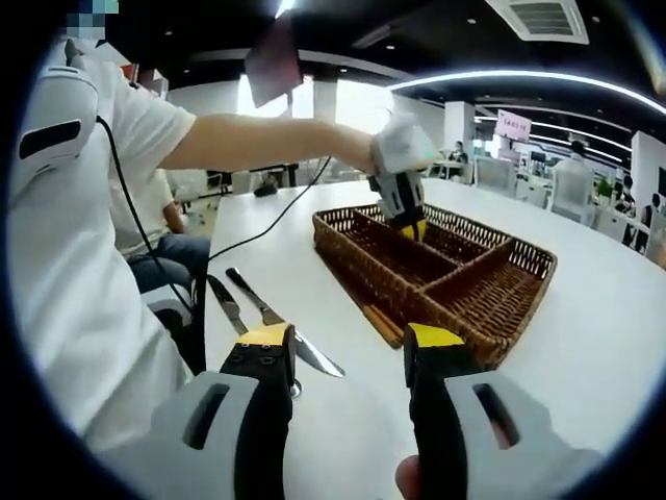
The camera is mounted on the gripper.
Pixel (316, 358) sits 0.17 m from the camera.
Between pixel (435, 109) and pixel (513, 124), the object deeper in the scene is pixel (435, 109).
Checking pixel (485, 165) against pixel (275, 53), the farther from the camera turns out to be pixel (485, 165).
